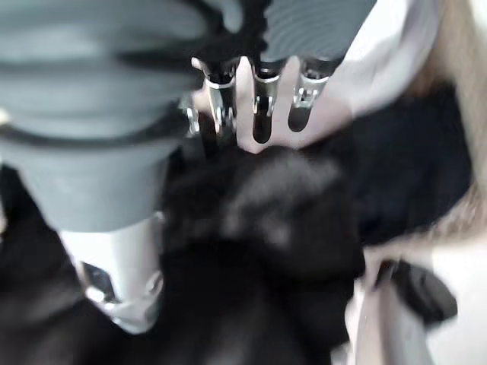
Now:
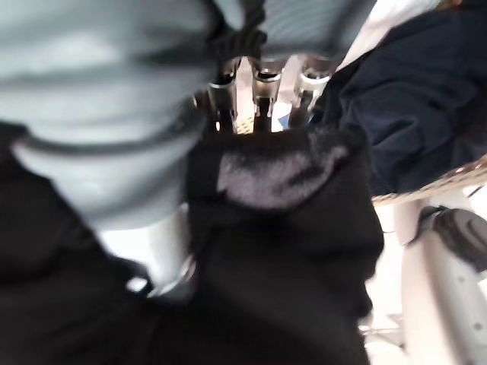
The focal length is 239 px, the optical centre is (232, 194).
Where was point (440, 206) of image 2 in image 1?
[399, 260]
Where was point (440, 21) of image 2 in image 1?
[396, 122]
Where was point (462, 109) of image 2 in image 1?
[410, 191]
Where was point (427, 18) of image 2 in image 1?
[386, 117]
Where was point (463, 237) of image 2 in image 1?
[415, 292]
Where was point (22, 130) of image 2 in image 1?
on the gripper
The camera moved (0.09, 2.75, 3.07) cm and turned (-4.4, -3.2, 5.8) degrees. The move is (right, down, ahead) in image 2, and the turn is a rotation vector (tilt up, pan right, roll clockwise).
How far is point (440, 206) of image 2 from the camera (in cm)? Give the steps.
Match in image 1: (399, 260)
Lens distortion: small
Without the rotation = (399, 260) rotated by (4.4, 3.2, -5.8) degrees = (422, 225)
Parallax in y = 225 − 206 = 19 px
Pixels from centre = 225 − 194 = 31 px
Depth = (focal length × move down − pixels from centre × move ahead) / parallax = (239 × 2.75 − 31 × 3.07) / 19 = (657.25 − 95.17) / 19 = 562.08 / 19 = 29.6 cm
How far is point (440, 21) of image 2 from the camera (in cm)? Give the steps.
Match in image 1: (396, 122)
Lens distortion: small
Without the rotation = (396, 122) rotated by (4.4, 3.2, -5.8) degrees = (412, 80)
Parallax in y = 80 − 21 = 59 px
Pixels from centre = 80 − 194 = -114 px
Depth = (focal length × move down − pixels from centre × move ahead) / parallax = (239 × 2.75 − (-114) × 3.07) / 59 = (657.25 − (-349.98)) / 59 = 1007.23 / 59 = 17.1 cm
